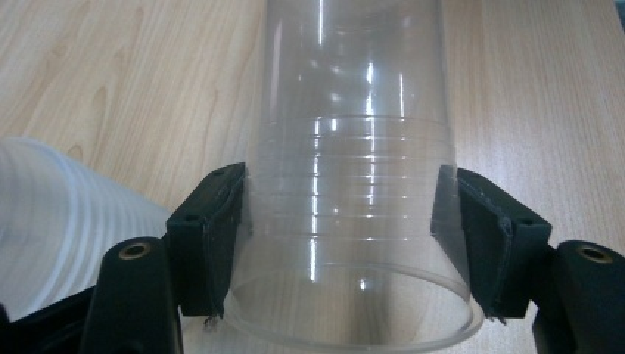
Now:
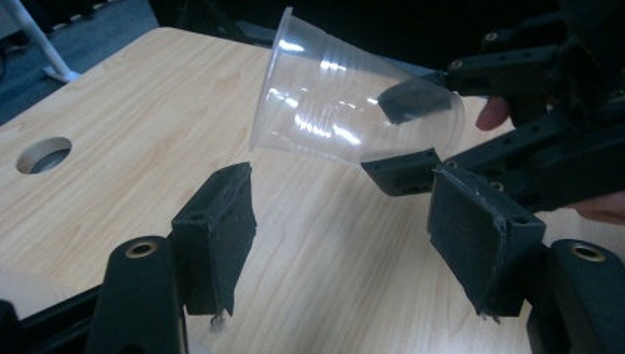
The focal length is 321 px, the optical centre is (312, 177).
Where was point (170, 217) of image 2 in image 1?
[90, 120]
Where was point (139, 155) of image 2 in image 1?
[30, 74]
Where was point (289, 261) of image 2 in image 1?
[229, 114]
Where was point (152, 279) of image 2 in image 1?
on the gripper
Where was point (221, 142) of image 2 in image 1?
[119, 30]
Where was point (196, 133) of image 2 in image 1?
[87, 31]
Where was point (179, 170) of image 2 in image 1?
[81, 73]
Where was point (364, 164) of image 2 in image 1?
moved
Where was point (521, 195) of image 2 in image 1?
moved
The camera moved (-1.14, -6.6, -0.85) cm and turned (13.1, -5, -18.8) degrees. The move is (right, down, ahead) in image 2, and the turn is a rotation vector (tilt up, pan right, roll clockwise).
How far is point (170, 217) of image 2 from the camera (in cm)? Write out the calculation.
Match in image 1: (90, 120)
Lens distortion: small
Without the rotation = (90, 120) rotated by (-13.1, 5, 18.8) degrees = (151, 136)
Shift in y = 136 - 217 = -81 px
Pixels from centre = 136 - 177 = -41 px
Depth = (focal length · move down - pixels from centre · move ahead) / shift = (321 · (-6.6) - (-41) · (-0.85)) / (-81) = (-2118.6 - 34.85) / (-81) = -2153.45 / (-81) = 26.6 cm
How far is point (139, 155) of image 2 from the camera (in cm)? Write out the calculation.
Match in image 1: (30, 74)
Lens distortion: small
Without the rotation = (30, 74) rotated by (-13.1, 5, 18.8) degrees = (123, 84)
Shift in y = 84 - 155 = -71 px
Pixels from centre = 84 - 177 = -93 px
Depth = (focal length · move down - pixels from centre · move ahead) / shift = (321 · (-6.6) - (-93) · (-0.85)) / (-71) = (-2118.6 - 79.05) / (-71) = -2197.65 / (-71) = 31.0 cm
